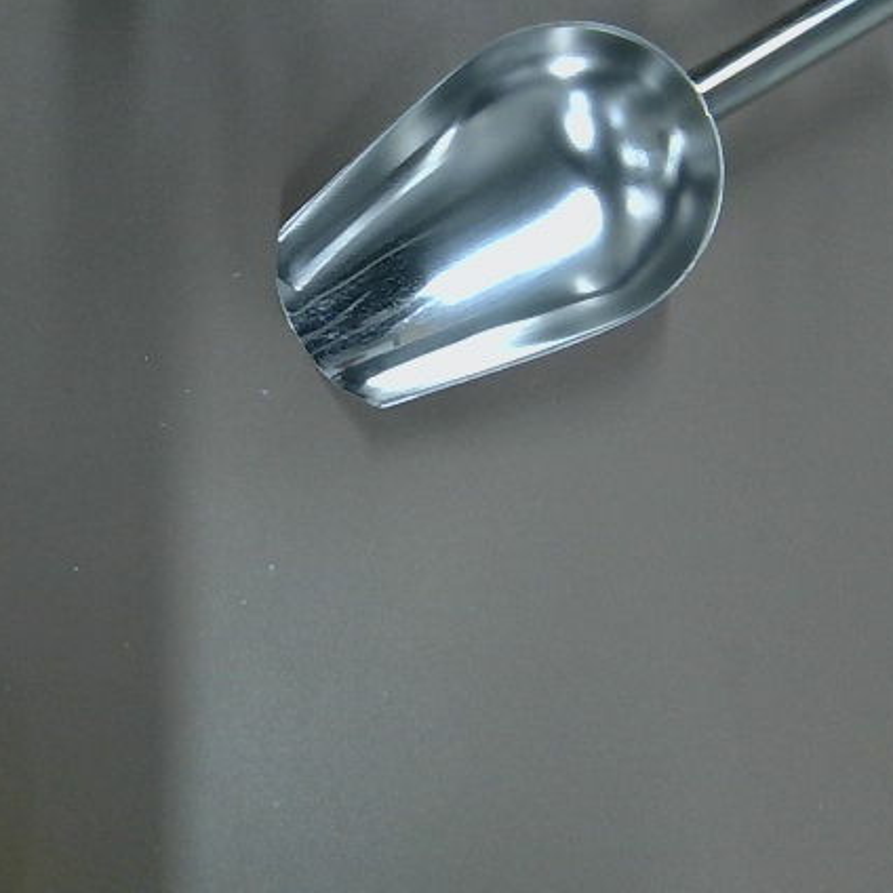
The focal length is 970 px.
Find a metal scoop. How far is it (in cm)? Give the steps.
Location: (540, 199)
Endpoints: (556, 24), (713, 225)
Size in pixels = √((713 - 556)² + (225 - 24)²) = 255 px
True size ≈ 8.1 cm
Depth = focal length × true size / size in pixels = 970 × 8.1 / 255 = 30.8 cm
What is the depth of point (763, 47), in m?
0.304
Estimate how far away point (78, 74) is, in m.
0.344
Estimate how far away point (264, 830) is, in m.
0.354
